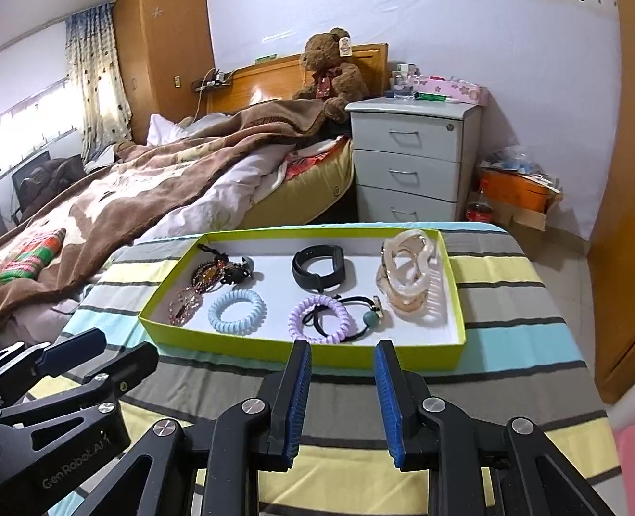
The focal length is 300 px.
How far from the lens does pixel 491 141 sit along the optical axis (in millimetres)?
1032

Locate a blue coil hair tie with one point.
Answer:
(237,311)

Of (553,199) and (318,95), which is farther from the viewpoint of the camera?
(318,95)

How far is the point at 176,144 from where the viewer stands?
1235 mm

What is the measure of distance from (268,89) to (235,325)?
170.8cm

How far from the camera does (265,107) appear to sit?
3.454ft

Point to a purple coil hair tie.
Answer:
[322,320]

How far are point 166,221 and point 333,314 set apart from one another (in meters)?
0.50

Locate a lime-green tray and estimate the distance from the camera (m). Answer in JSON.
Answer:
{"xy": [266, 351], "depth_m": 0.208}

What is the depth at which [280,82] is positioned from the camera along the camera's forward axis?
1.48 meters

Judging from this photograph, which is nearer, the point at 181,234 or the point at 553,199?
the point at 181,234

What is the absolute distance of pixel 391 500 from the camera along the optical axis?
0.402 ft

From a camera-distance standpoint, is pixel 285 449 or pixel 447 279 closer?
pixel 285 449

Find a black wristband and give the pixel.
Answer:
(320, 269)

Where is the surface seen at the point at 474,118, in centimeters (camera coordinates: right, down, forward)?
(53.5, -50.2, 85.0)

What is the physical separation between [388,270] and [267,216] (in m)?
0.64

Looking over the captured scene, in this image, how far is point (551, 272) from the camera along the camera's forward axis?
90.0 cm

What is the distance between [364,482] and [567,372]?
17.5 cm

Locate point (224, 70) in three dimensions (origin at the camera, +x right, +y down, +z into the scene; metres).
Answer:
(-0.706, -1.376, 1.787)

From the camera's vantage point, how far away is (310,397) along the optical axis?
0.623 ft

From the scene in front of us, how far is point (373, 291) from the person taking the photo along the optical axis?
26.7 centimetres
